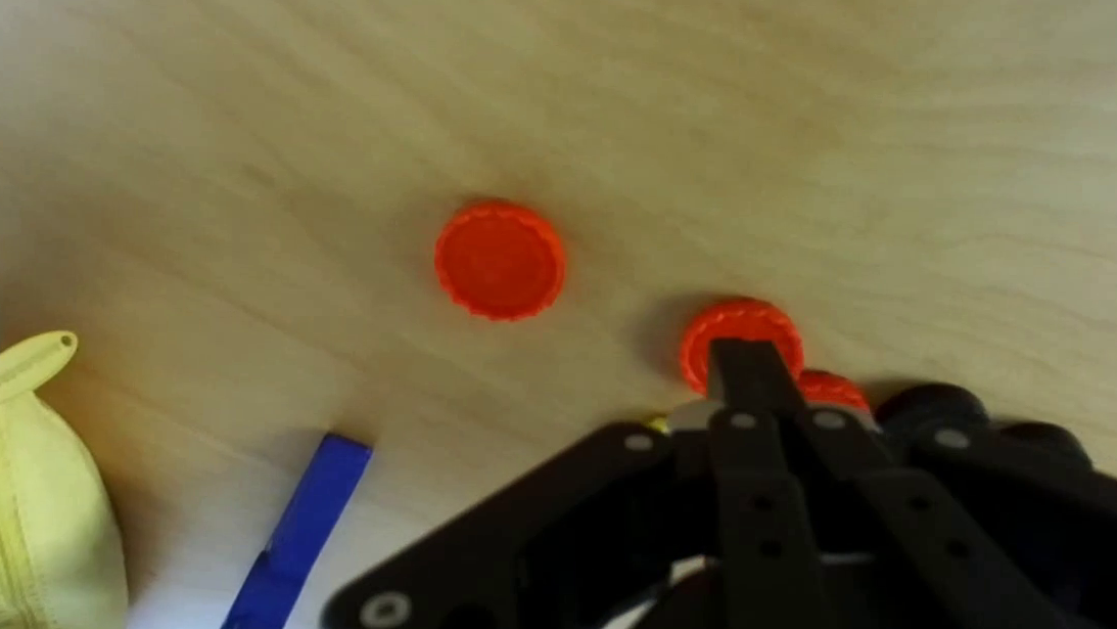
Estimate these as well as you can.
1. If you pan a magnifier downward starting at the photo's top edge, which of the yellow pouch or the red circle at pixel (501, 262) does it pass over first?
the red circle
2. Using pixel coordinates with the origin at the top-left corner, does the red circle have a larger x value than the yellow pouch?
yes
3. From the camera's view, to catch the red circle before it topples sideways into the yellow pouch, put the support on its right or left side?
left
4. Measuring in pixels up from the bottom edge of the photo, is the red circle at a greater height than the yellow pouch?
yes
